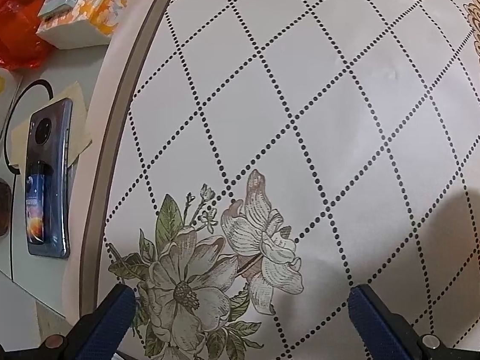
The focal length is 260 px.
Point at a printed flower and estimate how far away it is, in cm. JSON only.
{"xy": [251, 226], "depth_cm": 17.4}
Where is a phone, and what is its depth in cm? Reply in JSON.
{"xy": [48, 130], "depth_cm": 20.3}
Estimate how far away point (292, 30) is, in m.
0.167
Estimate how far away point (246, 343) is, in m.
0.175
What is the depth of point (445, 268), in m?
0.147
